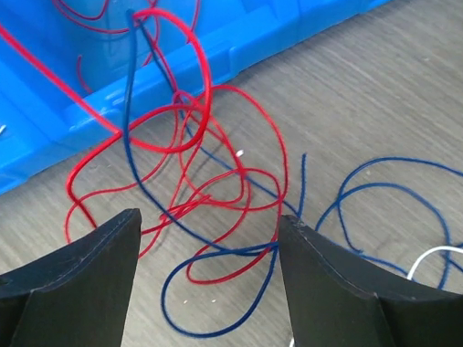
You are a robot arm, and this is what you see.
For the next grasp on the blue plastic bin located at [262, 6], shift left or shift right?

right

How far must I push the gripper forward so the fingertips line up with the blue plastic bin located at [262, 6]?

0.109 metres

